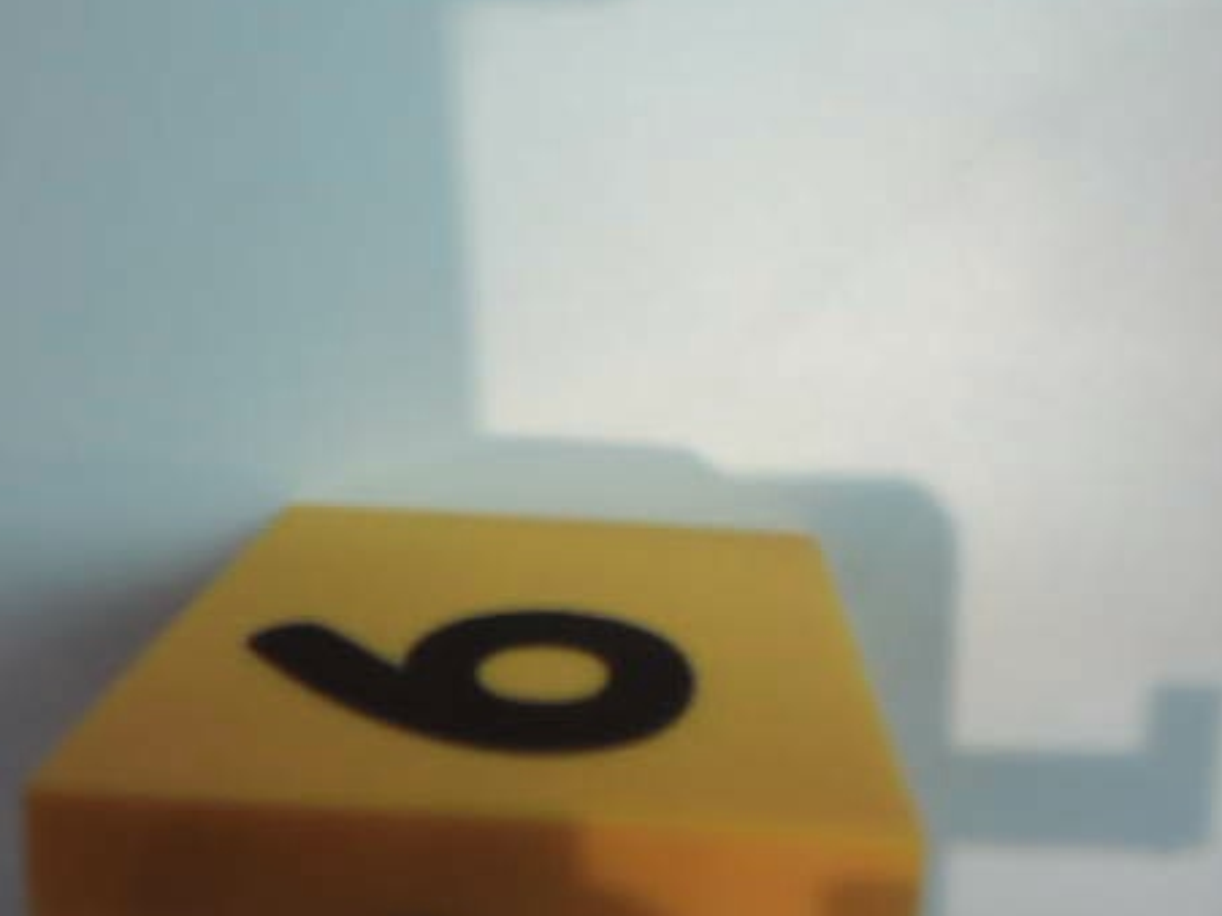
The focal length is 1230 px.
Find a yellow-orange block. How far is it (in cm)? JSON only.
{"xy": [461, 792], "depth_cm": 7.0}
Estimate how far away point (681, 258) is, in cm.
11.0
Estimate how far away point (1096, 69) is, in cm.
10.5
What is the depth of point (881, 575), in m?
0.117
